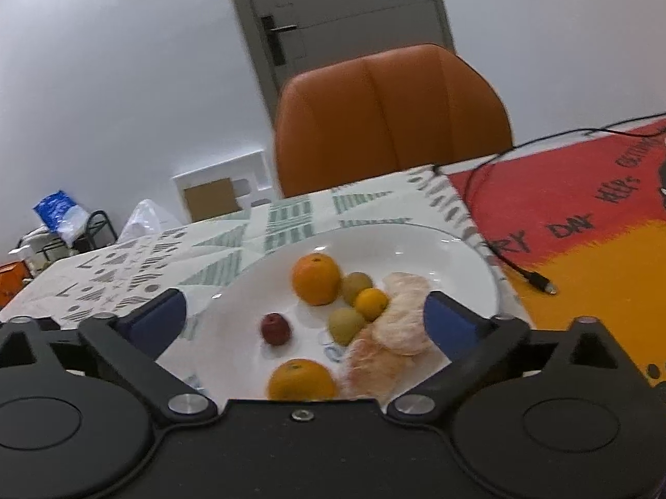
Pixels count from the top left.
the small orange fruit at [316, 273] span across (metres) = 0.039
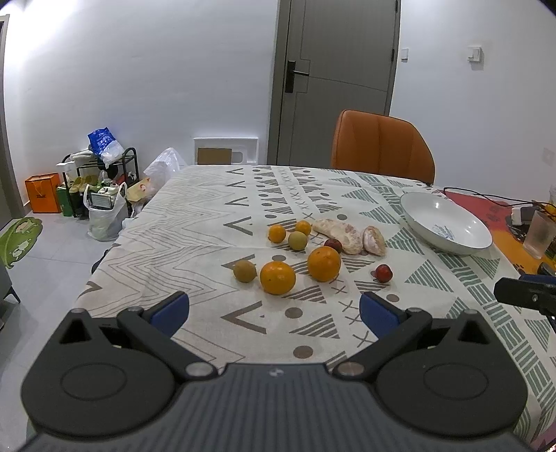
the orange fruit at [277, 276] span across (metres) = 0.039
